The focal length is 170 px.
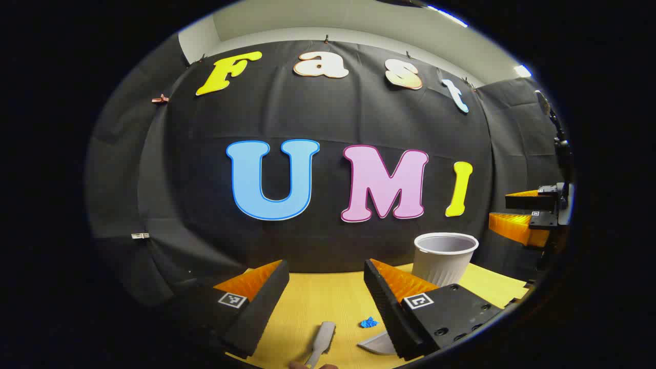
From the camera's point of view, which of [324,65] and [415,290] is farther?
[324,65]

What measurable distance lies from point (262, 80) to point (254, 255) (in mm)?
771

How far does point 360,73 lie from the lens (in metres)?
0.491

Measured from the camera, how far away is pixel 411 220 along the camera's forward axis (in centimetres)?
59.3

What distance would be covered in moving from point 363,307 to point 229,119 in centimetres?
87.6

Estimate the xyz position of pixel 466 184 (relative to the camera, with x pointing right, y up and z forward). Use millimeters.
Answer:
(678, 17, 591)

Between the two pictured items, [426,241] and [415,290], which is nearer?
[415,290]

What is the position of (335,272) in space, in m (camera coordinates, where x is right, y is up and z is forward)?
(0.038, -0.429, 0.634)

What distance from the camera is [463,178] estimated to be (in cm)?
58.5

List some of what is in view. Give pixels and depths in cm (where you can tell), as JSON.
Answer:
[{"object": "yellow desktop", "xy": [318, 302], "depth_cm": 45.4}, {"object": "grey ribbed handle", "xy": [322, 339]}, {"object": "white ribbed bin", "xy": [443, 259], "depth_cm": 31.2}]

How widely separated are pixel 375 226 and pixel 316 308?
41.2cm

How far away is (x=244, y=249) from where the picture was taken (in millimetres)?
537

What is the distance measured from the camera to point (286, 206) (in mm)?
517

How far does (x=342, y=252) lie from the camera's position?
0.591 meters

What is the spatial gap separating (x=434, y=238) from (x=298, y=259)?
0.525 metres

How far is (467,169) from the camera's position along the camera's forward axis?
585 millimetres

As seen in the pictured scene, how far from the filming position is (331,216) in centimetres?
55.8
